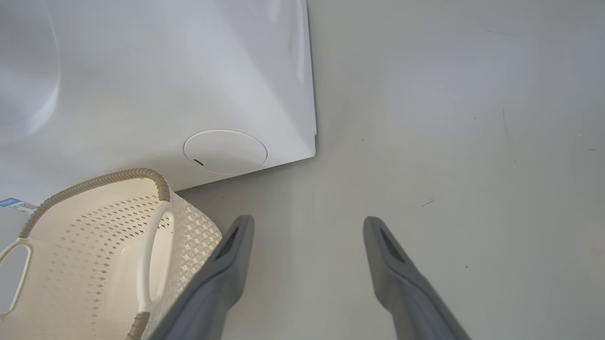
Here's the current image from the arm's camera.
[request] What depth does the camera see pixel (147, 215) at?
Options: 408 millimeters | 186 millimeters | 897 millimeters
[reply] 408 millimeters
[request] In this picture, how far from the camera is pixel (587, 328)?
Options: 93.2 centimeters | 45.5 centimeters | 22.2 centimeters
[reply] 22.2 centimeters
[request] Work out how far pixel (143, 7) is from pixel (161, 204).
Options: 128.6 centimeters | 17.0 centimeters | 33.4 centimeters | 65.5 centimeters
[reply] 17.0 centimeters
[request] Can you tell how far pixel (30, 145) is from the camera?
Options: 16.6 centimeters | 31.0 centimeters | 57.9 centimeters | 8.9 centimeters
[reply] 31.0 centimeters
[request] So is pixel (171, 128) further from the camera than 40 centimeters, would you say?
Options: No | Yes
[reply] No
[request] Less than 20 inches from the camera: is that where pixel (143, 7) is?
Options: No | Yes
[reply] Yes
